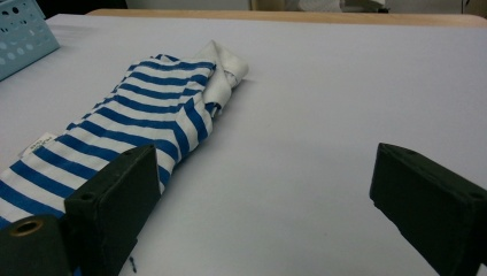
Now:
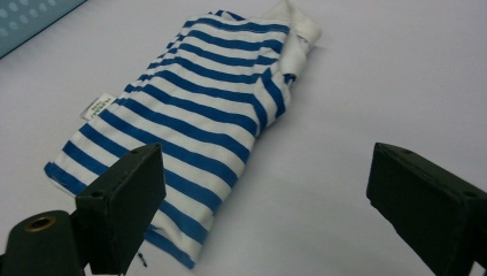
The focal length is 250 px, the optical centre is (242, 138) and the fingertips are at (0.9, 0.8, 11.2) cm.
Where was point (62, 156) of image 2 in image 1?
out of view
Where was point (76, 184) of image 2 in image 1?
out of view
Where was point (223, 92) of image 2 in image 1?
[152, 122]
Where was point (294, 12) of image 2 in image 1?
[221, 51]
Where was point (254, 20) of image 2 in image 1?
[185, 60]
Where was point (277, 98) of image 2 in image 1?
[197, 123]
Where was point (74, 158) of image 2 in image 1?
[1, 194]
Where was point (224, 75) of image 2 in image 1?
[156, 108]
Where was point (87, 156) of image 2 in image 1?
[15, 192]
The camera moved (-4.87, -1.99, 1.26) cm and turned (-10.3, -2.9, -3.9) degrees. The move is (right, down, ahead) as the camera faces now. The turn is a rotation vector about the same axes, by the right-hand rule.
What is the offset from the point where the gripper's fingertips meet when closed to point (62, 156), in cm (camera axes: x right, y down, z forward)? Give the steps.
In image 1: out of view, so can't triangulate
Estimated depth ≈ 19.1 cm
Right of the camera ≈ -13.9 cm
Down from the camera ≈ 1.4 cm
From the fingertips = (right, down, depth) - fingertips = (-13.9, 1.4, 19.1) - (0.9, 0.8, 11.2) = (-14.8, 0.6, 7.9) cm
Would the fingertips close on that exact spot? no
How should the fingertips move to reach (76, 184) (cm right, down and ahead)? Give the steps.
In image 1: out of view, so can't triangulate
Estimated depth ≈ 18.2 cm
Right of the camera = (x - centre x) · depth / focal length = (76 - 242) · 18.2 / 250 = -12.1 cm
Down from the camera = (y - centre y) · depth / focal length = (184 - 138) · 18.2 / 250 = 3.3 cm
From the fingertips = (right, down, depth) - fingertips = (-12.1, 3.3, 18.2) - (0.9, 0.8, 11.2) = (-13.0, 2.5, 7.0) cm
Would the fingertips close on that exact spot? no
